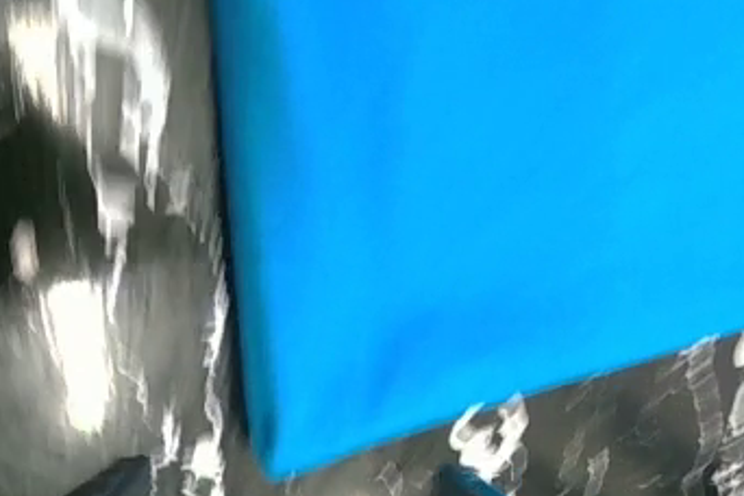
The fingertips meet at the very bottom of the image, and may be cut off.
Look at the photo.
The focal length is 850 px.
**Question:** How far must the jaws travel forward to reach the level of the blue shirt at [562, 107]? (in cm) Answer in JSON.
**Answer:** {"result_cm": 10.9}

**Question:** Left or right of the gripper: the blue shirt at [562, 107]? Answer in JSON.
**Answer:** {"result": "right"}

